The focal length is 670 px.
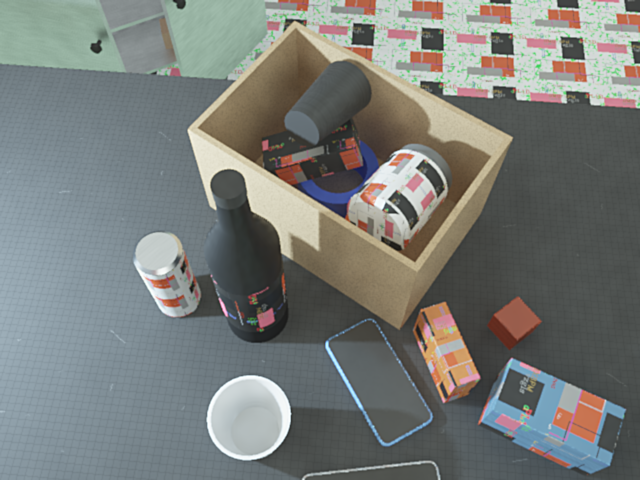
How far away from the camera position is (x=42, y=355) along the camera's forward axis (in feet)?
2.635

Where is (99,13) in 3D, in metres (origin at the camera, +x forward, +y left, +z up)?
(1.473, 0.484, 0.497)

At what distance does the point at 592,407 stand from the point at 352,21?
1.678 meters

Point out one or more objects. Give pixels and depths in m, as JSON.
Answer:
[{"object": "cup", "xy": [249, 417], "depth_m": 0.765}, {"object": "cube", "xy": [513, 323], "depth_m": 0.780}]

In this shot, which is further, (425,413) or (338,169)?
(338,169)

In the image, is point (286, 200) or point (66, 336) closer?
point (286, 200)

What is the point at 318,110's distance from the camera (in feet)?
2.454

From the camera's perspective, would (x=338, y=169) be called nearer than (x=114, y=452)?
No

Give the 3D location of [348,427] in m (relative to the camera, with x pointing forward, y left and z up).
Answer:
(0.764, -0.032, -0.214)

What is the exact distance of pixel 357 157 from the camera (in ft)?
2.682

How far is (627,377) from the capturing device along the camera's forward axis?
2.592 feet

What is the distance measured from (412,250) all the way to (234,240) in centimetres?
31.9

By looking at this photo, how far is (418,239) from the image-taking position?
34.28 inches

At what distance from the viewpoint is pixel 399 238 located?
728 mm

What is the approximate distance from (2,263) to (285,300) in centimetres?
38.0

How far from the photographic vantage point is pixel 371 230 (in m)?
0.749

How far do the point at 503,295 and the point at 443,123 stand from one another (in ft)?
0.751

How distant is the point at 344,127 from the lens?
2.694ft
